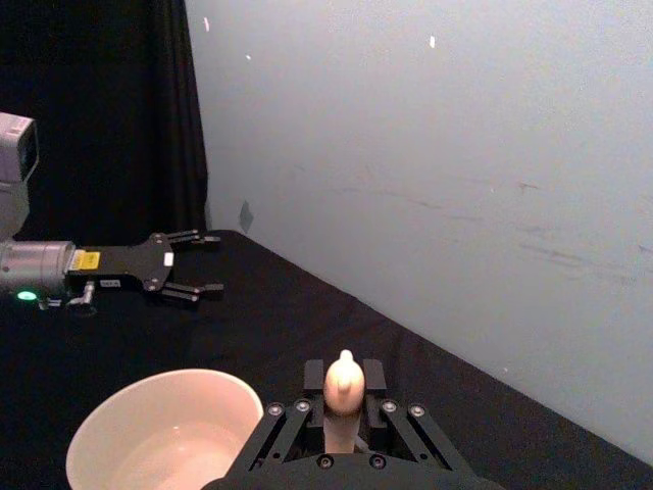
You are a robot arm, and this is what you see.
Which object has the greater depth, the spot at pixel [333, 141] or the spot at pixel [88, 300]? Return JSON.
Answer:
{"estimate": "spot at pixel [333, 141]"}
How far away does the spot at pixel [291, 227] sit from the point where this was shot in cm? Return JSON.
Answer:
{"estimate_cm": 74.9}
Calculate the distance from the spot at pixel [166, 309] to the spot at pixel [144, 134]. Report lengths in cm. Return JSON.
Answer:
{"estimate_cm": 55.2}
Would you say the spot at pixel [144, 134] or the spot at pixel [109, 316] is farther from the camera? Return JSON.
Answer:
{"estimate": "spot at pixel [144, 134]"}
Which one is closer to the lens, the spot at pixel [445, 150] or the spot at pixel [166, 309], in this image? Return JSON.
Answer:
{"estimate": "spot at pixel [445, 150]"}
